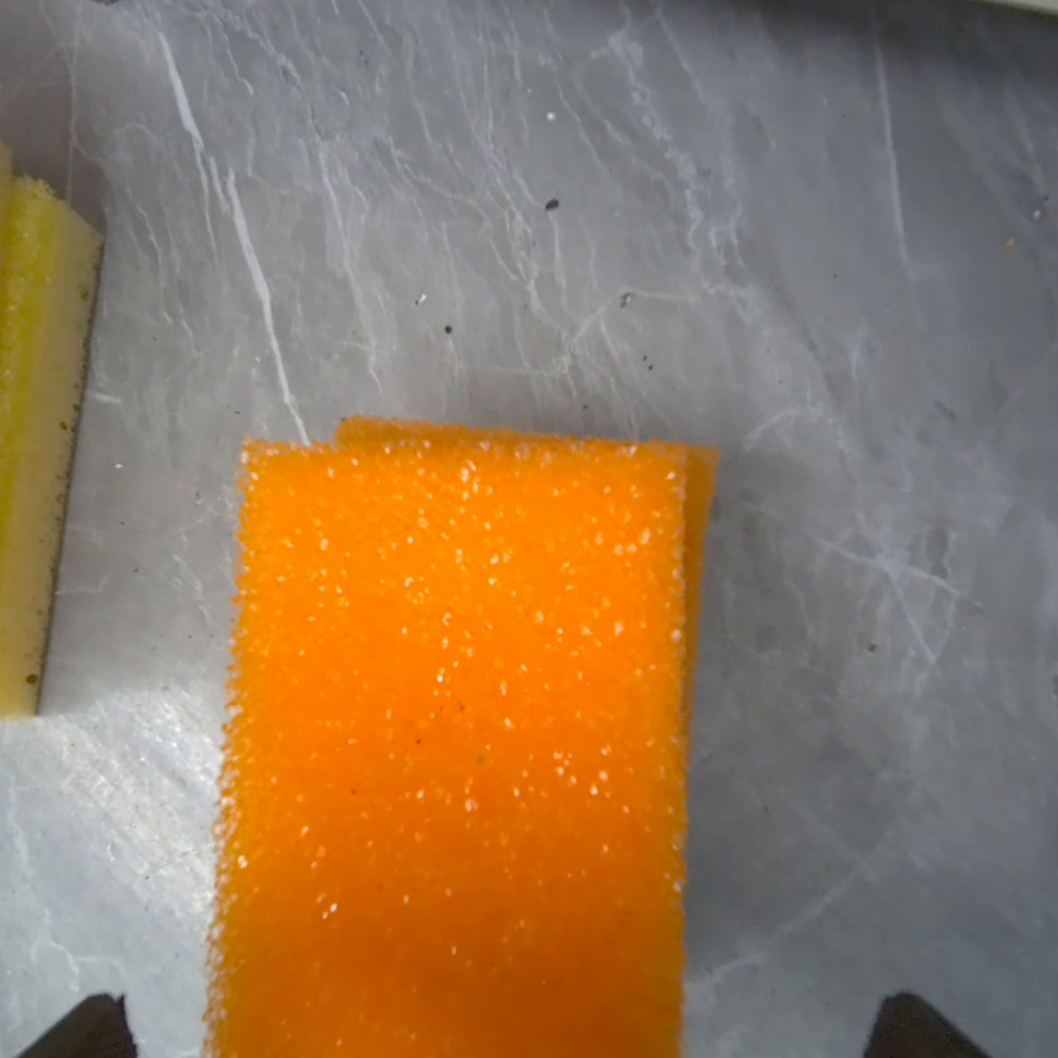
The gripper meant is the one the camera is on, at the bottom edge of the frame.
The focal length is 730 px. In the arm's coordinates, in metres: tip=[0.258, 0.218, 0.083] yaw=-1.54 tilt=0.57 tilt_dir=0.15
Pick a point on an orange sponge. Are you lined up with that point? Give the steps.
Orange sponge: at (451, 919)
Where the gripper would land: (522, 1016)
Error right in the image ≈ -0.010 m
Error up in the image ≈ 0.012 m
Image right, in the arm's axes = (cos(yaw), sin(yaw)) = (cos(-1.54), sin(-1.54)) = (0.031, -1.000)
Image up, in the arm's axes = (-sin(yaw), cos(yaw)) = (1.000, 0.031)
Move = error right × image right + error up × image up = -0.010 × (0.031, -1.000) + 0.012 × (1.000, 0.031) = (0.012, 0.010) m
New position = tip + move = (0.258, 0.218) + (0.012, 0.010) = (0.270, 0.228) m
Distance to move = √(0.012² + 0.010²) = 0.016 m
Lined up (within 0.02 m)? 0.016 < 0.02, so yes
